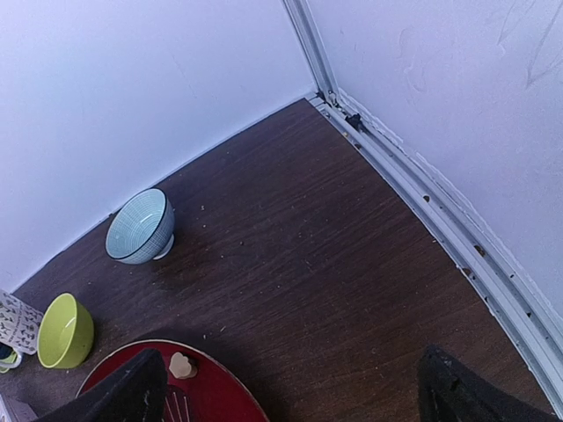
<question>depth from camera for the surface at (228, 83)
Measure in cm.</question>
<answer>46cm</answer>
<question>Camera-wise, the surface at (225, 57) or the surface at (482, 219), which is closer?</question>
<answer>the surface at (482, 219)</answer>
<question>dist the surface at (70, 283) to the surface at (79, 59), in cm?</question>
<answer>39cm</answer>
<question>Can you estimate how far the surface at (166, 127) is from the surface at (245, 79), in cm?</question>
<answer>16cm</answer>
